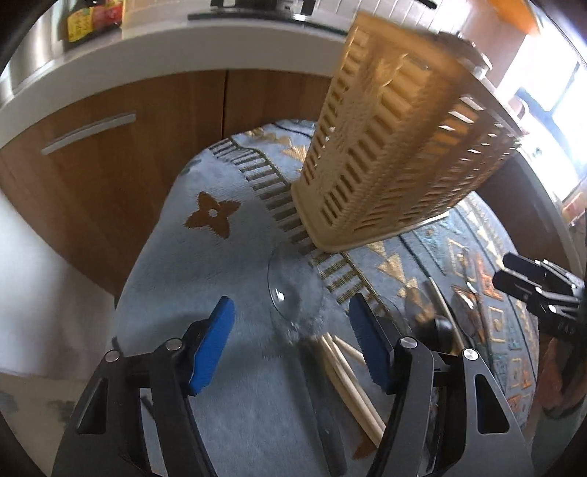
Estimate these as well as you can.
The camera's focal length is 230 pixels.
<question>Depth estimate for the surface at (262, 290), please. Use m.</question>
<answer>The surface at (262, 290) sits about 0.138 m away.</answer>
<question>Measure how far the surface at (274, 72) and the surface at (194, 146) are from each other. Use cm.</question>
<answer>Roughly 13.4 cm.</answer>
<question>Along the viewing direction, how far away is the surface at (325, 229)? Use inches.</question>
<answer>The depth is 5.8 in.</answer>
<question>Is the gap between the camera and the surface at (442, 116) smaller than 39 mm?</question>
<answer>no</answer>
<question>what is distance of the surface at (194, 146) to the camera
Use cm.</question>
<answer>24.8 cm, roughly.</answer>
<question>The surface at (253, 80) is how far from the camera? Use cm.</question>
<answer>Approximately 19.5 cm.</answer>
